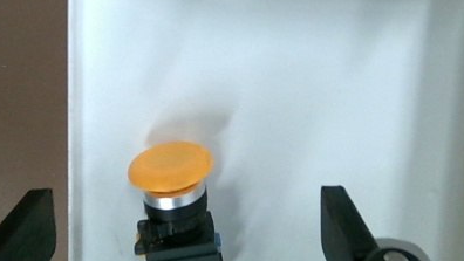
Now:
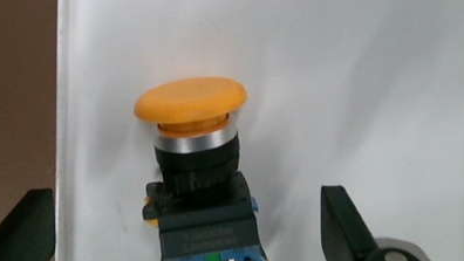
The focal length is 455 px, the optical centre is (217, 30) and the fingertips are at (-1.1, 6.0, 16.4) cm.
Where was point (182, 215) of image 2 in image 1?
[163, 252]
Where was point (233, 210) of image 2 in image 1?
[201, 248]
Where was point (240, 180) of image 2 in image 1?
[208, 221]
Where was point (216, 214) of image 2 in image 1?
[188, 251]
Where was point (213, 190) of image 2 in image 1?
[187, 234]
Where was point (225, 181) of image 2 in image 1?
[195, 227]
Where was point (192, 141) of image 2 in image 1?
[171, 200]
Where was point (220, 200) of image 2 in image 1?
[192, 240]
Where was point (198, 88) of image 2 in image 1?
[176, 158]
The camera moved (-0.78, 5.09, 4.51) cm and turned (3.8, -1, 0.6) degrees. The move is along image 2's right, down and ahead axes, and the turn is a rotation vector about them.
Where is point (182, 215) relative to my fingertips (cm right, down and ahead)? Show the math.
Match in image 1: (163, 252)
Lens distortion: small
Without the rotation = (163, 252) rotated by (-3.8, 1, -0.6) degrees = (172, 291)
Shift in y = 291 - 215 = 76 px
Pixels from centre = 291 - 30 = 261 px
Depth = (focal length * move down - pixels from centre * move ahead) / shift = (455 * 5.09 - 261 * 4.51) / 76 = (2315.95 - 1177.11) / 76 = 1138.84 / 76 = 15.0 cm
Right of the camera = (x - centre x) * depth / focal length = (182 - 217) * 15.0 / 455 = -1.2 cm
Down from the camera = (y - centre y) * depth / focal length = (215 - 30) * 15.0 / 455 = 6.1 cm
Offset = (right, down, depth) - fingertips = (-1.2, 6.1, 15.0) - (-1.1, 6.0, 16.4) = (-0.1, 0.1, -1.4) cm
Between the fingers? yes
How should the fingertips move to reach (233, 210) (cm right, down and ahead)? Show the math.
Match in image 1: (201, 248)
Lens distortion: small
Without the rotation = (201, 248) rotated by (-3.8, 1, -0.6) degrees = (211, 286)
Shift in y = 286 - 210 = 76 px
Pixels from centre = 286 - 30 = 256 px
Depth = (focal length * move down - pixels from centre * move ahead) / shift = (455 * 5.09 - 256 * 4.51) / 76 = (2315.95 - 1154.56) / 76 = 1161.39 / 76 = 15.3 cm
Right of the camera = (x - centre x) * depth / focal length = (233 - 217) * 15.3 / 455 = 0.5 cm
Down from the camera = (y - centre y) * depth / focal length = (210 - 30) * 15.3 / 455 = 6.1 cm
Offset = (right, down, depth) - fingertips = (0.5, 6.1, 15.3) - (-1.1, 6.0, 16.4) = (1.6, 0.1, -1.1) cm
Between the fingers? yes
